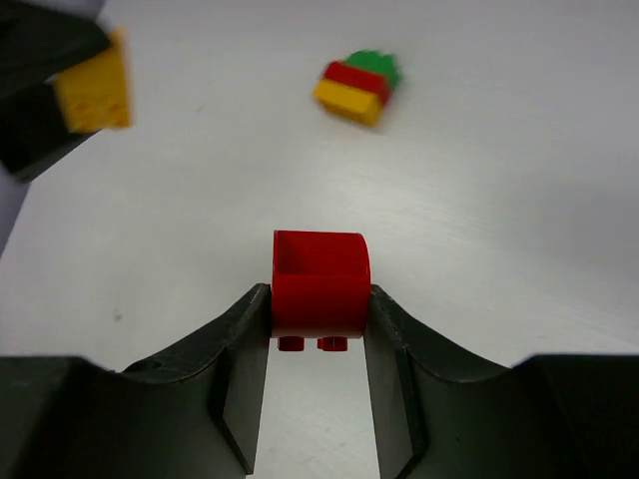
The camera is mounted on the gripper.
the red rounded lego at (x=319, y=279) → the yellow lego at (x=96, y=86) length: 15cm
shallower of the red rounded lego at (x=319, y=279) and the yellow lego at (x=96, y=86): the red rounded lego
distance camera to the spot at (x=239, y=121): 45cm
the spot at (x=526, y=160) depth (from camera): 32cm
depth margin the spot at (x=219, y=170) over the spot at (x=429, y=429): 40cm
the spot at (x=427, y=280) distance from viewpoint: 33cm
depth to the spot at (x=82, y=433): 4cm
